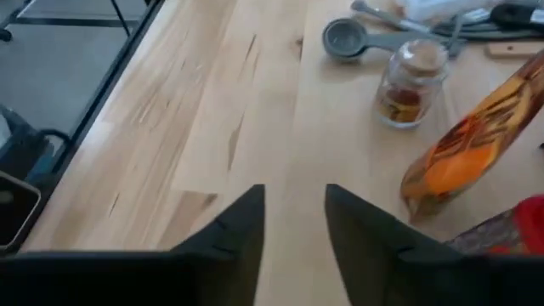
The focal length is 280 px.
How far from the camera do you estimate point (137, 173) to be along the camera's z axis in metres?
0.222

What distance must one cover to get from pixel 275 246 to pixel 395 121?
5.20 inches

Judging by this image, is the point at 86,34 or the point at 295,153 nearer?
the point at 295,153

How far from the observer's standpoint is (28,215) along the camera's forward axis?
0.656 feet

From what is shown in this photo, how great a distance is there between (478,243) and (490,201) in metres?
0.072

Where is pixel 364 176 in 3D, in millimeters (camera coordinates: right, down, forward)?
(68, 18, 204)

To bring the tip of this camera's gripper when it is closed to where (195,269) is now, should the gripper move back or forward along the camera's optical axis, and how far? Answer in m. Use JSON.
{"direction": "back", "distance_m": 0.075}

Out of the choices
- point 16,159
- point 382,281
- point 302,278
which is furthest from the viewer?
point 16,159

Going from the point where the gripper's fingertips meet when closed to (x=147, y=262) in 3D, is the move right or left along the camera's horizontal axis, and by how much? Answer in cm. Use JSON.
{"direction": "left", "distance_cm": 2.6}

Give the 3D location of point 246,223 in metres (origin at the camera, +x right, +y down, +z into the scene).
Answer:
(-0.007, 0.018, 0.071)

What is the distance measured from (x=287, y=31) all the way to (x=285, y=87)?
83 millimetres

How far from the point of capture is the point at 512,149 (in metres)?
0.203

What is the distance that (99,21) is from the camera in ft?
5.279

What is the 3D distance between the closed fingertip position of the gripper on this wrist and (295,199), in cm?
9.2

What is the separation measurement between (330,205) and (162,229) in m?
0.144

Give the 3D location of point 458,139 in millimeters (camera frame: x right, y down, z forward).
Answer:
(96, -6, 142)

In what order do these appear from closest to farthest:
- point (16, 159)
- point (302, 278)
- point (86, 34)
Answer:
1. point (302, 278)
2. point (16, 159)
3. point (86, 34)

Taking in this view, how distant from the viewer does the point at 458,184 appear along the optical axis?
13.4 cm

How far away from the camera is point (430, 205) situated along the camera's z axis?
165 mm

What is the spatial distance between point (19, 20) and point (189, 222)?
89.68 inches

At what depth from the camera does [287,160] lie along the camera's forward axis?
216 mm

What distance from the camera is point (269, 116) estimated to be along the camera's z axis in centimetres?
24.1

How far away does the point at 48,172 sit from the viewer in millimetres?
225

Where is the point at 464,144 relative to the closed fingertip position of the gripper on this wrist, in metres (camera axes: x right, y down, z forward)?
(0.084, -0.022, 0.026)

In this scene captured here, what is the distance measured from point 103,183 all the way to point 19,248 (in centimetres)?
6.8

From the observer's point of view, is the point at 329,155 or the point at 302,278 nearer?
the point at 302,278

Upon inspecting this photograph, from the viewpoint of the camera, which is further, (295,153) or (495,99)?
(295,153)
